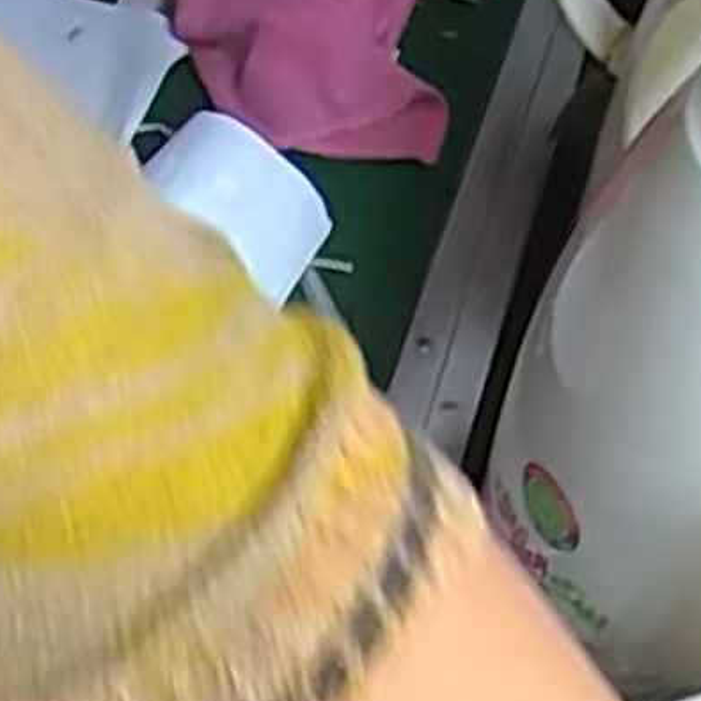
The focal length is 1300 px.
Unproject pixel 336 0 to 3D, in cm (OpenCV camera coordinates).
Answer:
(-0.8, -18.1, 68.4)

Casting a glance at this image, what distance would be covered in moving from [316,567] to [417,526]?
0.02 m

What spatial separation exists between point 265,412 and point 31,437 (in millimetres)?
38

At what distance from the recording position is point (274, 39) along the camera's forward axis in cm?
67.2

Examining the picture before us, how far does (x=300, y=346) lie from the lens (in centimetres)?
22.7

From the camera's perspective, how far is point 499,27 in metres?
0.72

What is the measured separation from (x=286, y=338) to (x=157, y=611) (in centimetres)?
5.6

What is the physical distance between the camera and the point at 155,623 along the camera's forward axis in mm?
195

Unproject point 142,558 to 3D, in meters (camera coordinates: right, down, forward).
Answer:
(-0.031, 0.031, 0.193)

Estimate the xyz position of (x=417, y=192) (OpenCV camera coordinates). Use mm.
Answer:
(33, -80, 671)

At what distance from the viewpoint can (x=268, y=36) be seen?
0.67m

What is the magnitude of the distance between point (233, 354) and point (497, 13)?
0.57m

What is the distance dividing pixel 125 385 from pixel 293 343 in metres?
0.04

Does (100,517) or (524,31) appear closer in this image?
(100,517)

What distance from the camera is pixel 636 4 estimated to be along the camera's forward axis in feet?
1.83

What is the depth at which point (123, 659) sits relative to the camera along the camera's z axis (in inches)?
7.73

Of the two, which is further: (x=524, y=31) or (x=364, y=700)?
(x=524, y=31)

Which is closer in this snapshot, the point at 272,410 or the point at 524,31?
the point at 272,410

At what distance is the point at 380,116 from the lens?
0.68 metres

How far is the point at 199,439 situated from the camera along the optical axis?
0.20 m

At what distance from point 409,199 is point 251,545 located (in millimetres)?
496
